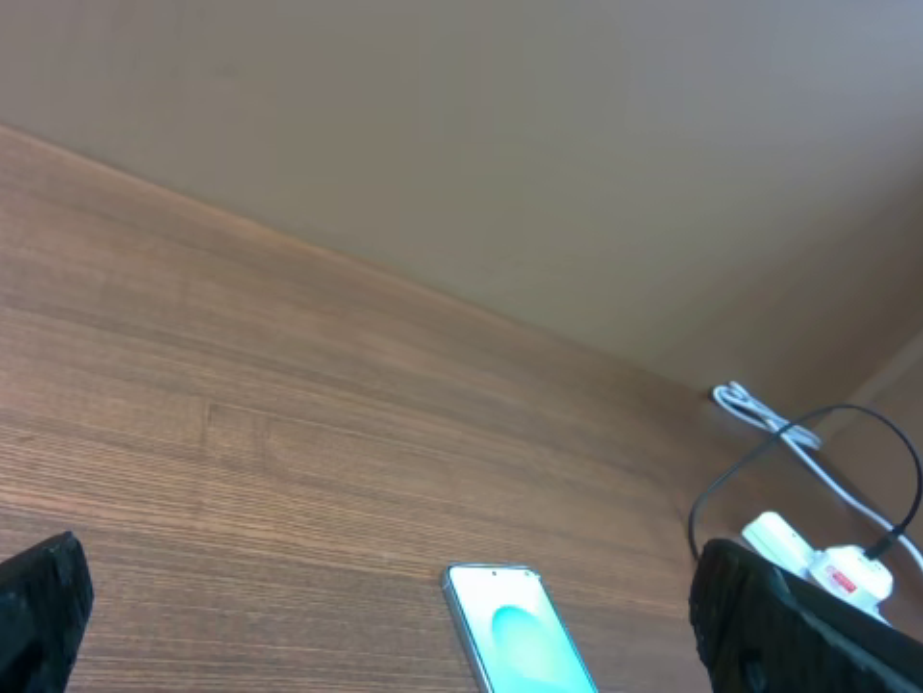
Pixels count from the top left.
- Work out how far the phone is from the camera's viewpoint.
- about 12.6 in
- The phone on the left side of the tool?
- no
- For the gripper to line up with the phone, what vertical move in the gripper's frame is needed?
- down by 8.4 in
